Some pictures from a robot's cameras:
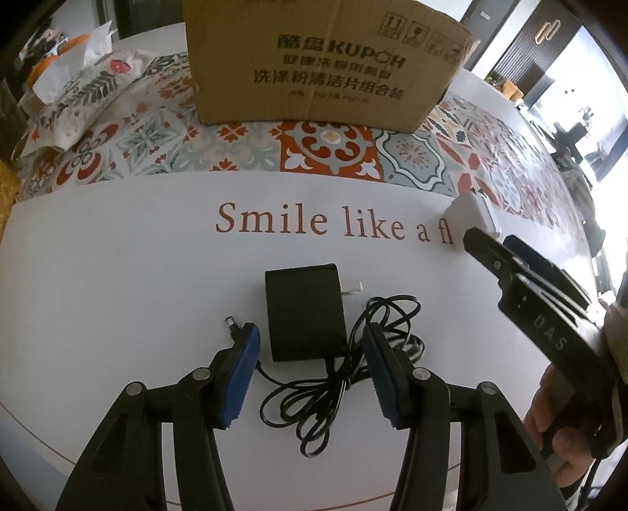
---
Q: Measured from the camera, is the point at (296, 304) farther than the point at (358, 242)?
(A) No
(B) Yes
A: A
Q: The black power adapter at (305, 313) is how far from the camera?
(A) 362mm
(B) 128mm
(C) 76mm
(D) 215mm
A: B
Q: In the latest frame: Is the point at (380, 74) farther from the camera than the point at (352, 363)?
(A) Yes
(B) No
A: A
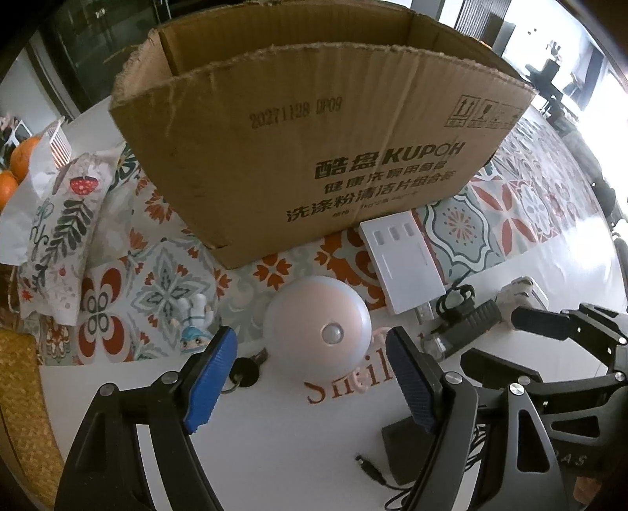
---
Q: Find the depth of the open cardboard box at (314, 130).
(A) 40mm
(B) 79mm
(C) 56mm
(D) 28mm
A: B
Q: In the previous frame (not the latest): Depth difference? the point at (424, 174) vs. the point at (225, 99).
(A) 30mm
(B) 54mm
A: B
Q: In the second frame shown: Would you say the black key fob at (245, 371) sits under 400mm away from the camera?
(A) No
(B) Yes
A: B
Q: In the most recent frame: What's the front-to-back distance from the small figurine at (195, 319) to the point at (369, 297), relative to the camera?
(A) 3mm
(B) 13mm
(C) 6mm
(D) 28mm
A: D
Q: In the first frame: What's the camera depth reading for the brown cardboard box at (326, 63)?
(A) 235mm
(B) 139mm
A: B
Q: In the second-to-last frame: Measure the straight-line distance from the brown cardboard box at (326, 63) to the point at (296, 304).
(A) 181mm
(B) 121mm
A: A
